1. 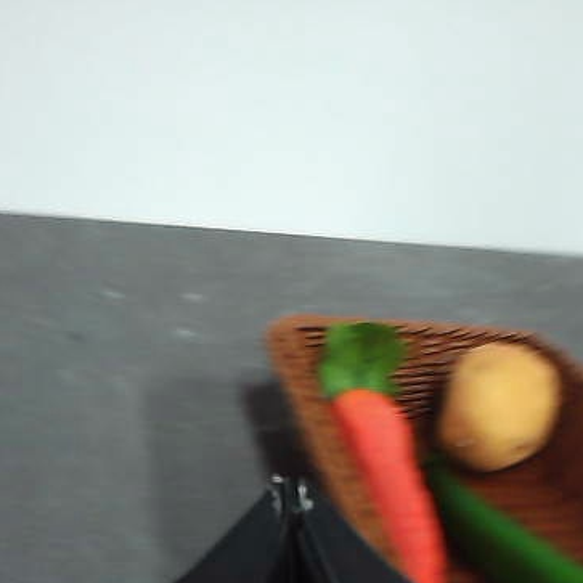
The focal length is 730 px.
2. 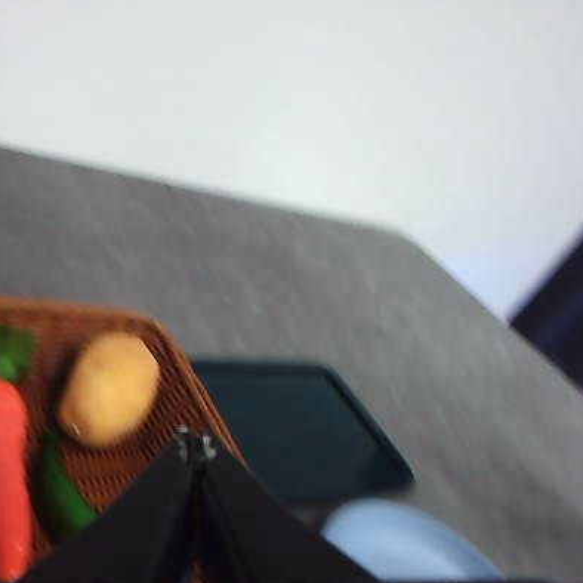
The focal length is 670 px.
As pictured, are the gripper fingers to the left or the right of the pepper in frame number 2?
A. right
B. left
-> A
